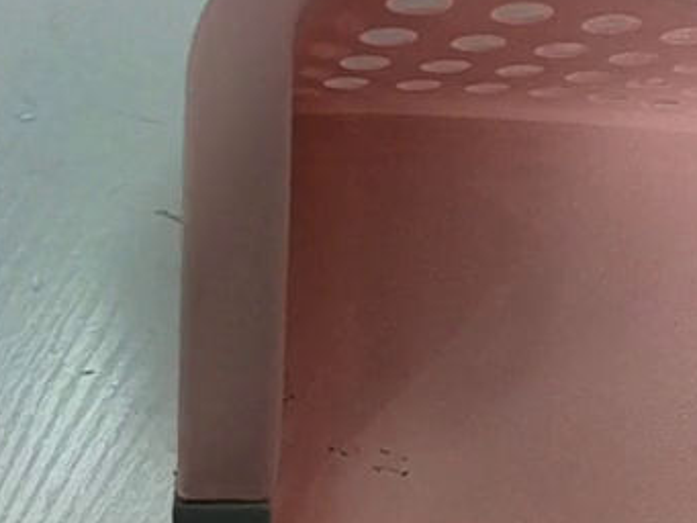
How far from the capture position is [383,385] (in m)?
0.163

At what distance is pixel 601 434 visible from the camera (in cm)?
17.8

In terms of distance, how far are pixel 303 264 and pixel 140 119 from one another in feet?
0.167

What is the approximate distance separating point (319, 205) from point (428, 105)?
0.033 metres

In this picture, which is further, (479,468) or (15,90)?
(479,468)

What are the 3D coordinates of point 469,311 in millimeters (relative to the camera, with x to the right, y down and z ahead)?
(29, 12, 166)

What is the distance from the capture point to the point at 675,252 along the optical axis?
0.590ft

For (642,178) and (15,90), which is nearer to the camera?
(15,90)

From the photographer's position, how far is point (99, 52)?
152 mm

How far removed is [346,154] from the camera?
0.157m

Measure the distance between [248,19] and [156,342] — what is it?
0.357ft

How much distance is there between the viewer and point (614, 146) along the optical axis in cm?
17.2

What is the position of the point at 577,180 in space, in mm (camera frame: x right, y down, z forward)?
(58, -19, 171)

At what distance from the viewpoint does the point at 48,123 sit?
0.497 feet

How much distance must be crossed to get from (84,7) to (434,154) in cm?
8.9

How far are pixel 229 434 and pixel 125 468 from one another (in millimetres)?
108

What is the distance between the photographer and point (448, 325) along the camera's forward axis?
0.166 metres

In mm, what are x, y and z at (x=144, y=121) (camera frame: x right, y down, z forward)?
(-47, -33, 156)

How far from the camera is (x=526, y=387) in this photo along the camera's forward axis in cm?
17.2

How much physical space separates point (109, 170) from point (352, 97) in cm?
5.9
